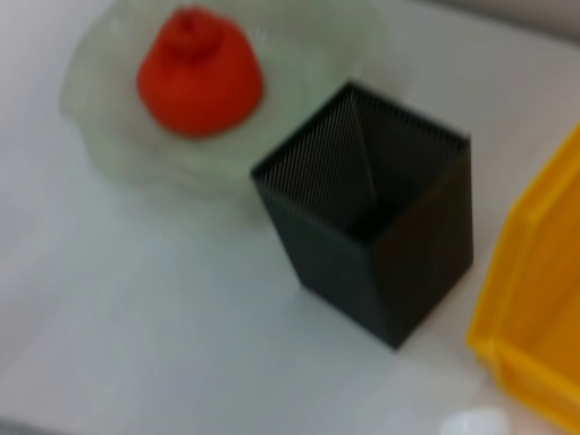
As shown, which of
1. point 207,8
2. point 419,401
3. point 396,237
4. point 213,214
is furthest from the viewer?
point 207,8

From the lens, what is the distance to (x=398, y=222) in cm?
28.2

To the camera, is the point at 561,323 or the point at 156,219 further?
the point at 156,219

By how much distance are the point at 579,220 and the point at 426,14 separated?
0.256 m

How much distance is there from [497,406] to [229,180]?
218 millimetres

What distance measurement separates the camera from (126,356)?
0.397 metres

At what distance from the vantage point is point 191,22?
0.447 metres

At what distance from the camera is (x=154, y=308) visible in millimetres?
412

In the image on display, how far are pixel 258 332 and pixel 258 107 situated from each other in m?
0.172

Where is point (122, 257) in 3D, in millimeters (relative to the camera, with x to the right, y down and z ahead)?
(-106, 25, 440)

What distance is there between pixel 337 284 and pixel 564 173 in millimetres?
121

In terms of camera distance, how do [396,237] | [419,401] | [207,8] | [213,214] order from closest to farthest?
[396,237] < [419,401] < [213,214] < [207,8]

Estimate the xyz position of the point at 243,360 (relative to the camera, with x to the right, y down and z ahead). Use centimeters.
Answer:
(-2.6, 7.9, 37.9)

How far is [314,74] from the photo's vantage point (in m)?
0.486

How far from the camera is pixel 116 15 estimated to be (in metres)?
0.500

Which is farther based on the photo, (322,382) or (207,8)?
(207,8)

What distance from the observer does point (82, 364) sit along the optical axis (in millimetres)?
401

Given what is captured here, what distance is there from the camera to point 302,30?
50.2 centimetres

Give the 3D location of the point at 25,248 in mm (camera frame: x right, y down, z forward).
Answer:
(-174, 20, 463)

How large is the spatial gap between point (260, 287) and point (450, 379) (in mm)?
121

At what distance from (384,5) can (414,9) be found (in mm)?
25

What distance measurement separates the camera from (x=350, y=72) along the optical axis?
0.455 m

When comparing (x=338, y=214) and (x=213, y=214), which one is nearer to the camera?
(x=338, y=214)
